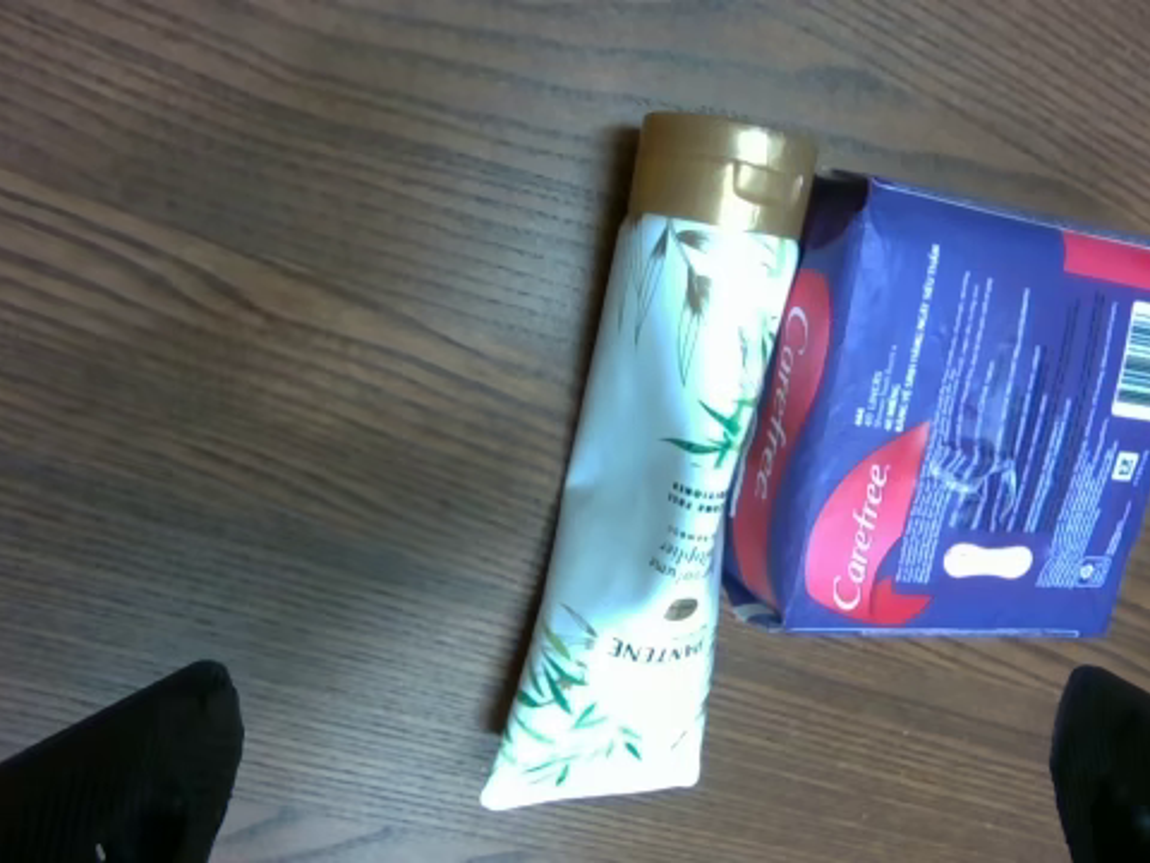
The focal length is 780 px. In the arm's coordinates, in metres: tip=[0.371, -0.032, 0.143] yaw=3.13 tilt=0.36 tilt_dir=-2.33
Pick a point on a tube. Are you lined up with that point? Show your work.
Tube: at (609, 710)
Spot straight below the gripper: (510, 453)
Gap right in the picture: about 0.025 m
Gap up in the picture: about -0.072 m
Picture right, in the arm's axes = (cos(yaw), sin(yaw)) = (cos(3.13), sin(3.13)) = (-1.000, 0.012)
Picture up, in the arm's axes = (-sin(yaw), cos(yaw)) = (-0.012, -1.000)
Move = gap right * picture right + gap up * picture up = 0.025 * (-1.000, 0.012) + (-0.072) * (-0.012, -1.000) = (-0.024, 0.072) m
Target = tip + move = (0.371, -0.032) + (-0.024, 0.072) = (0.347, 0.040) m
Length of the move = sqrt((-0.024)^2 + 0.072^2) = 0.076 m
Lined up (within 0.02 m)? 0.076 >= 0.02, so no
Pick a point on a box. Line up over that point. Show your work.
Box: at (937, 499)
Spot straight below the gripper: (510, 453)
Gap right in the picture: about 0.109 m
Gap up in the picture: about -0.006 m
Picture right, in the arm's axes = (cos(yaw), sin(yaw)) = (cos(3.13), sin(3.13)) = (-1.000, 0.012)
Picture up, in the arm's axes = (-sin(yaw), cos(yaw)) = (-0.012, -1.000)
Move = gap right * picture right + gap up * picture up = 0.109 * (-1.000, 0.012) + (-0.006) * (-0.012, -1.000) = (-0.109, 0.007) m
Target = tip + move = (0.371, -0.032) + (-0.109, 0.007) = (0.262, -0.025) m
Length of the move = sqrt((-0.109)^2 + 0.007^2) = 0.109 m
Lined up already (within 0.02 m)? 0.109 >= 0.02, so no
